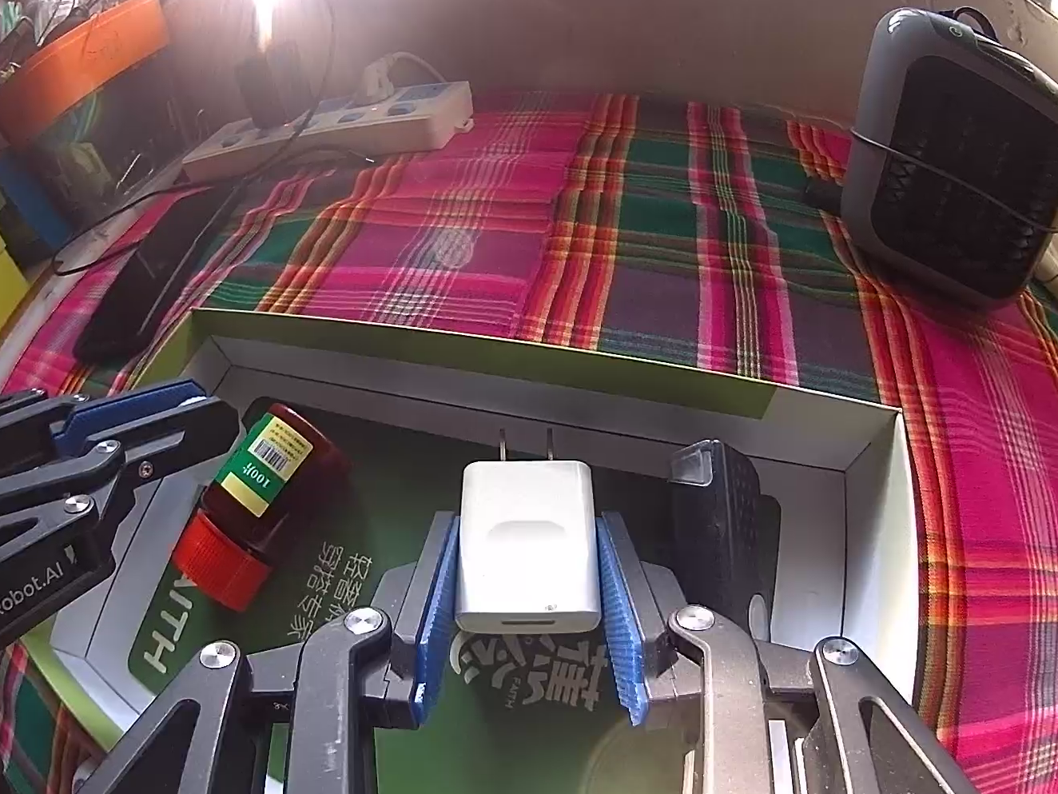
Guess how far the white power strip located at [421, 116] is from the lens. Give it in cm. 26.9
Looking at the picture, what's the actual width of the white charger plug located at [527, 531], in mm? 31
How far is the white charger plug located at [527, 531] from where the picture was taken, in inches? 4.4
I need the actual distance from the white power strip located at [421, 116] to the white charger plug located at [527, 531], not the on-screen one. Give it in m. 0.272
